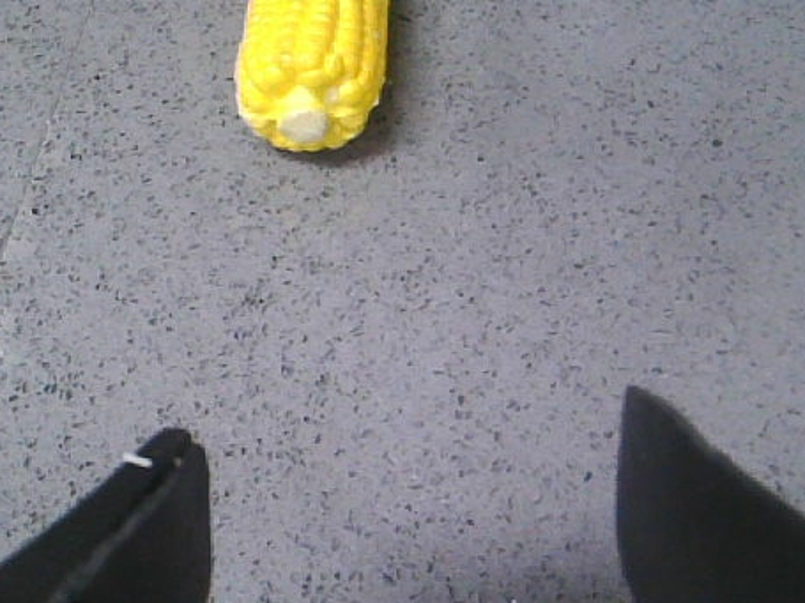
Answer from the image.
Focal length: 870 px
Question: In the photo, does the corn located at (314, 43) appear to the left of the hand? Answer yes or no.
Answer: Yes.

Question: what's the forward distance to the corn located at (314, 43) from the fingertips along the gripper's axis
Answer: 175 millimeters.

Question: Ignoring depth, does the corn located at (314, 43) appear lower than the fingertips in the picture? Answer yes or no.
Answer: No.

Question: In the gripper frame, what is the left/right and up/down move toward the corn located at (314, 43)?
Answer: Left: 31 millimeters, up: 36 millimeters.

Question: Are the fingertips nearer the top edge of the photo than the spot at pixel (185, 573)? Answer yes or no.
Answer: Yes.

